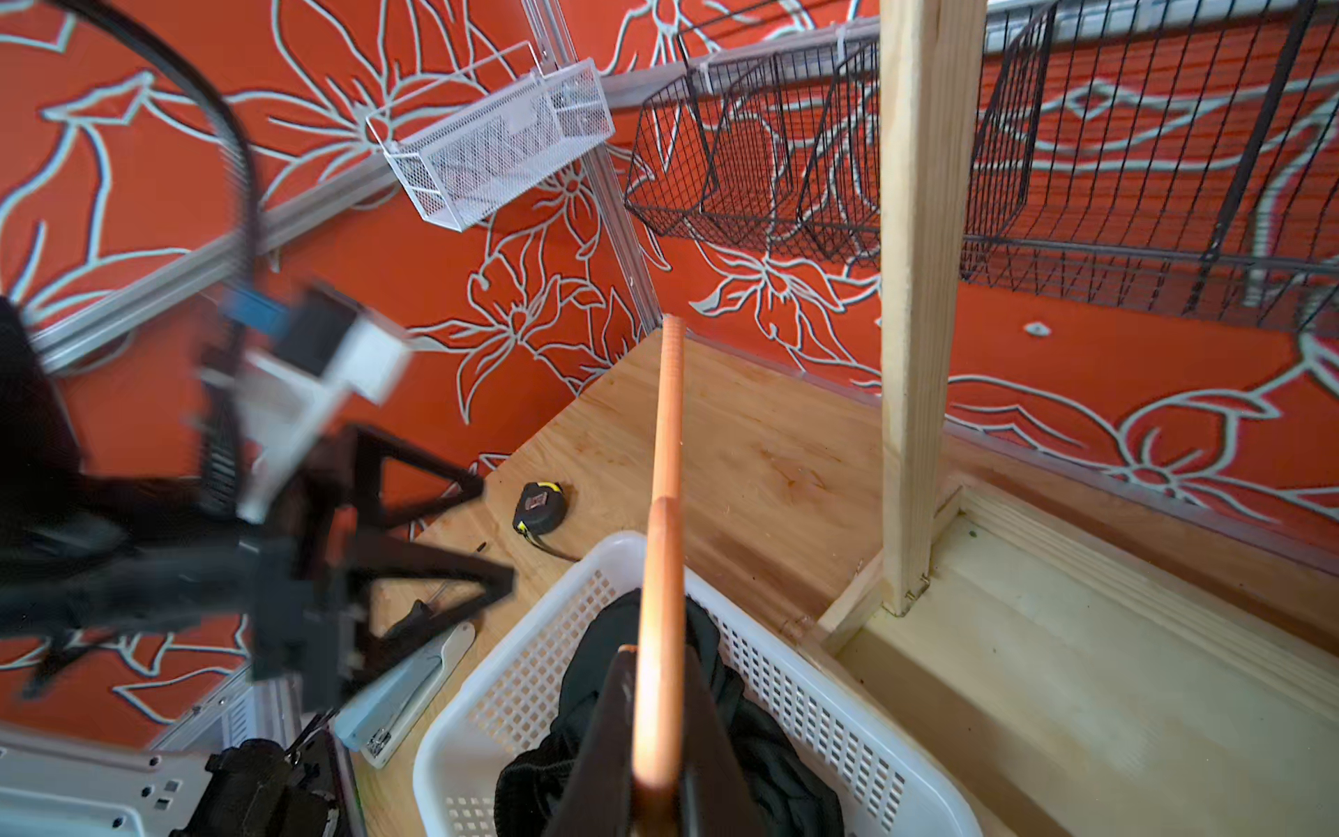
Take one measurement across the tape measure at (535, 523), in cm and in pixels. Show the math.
True size ≈ 7.2 cm
Edges: (512, 526), (564, 520)
Size in the image = sqrt((564 - 512)^2 + (526 - 520)^2) = 52 px
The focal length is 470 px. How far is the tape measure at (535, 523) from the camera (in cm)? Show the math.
Depth = focal length * true size / size in the image = 470 * 7.2 / 52 = 65.1 cm
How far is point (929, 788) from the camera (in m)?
0.282
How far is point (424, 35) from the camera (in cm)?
59.7
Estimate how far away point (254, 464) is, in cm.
20.5
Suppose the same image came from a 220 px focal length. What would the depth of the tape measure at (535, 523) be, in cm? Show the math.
Depth = focal length * true size / size in the image = 220 * 7.2 / 52 = 30.5 cm
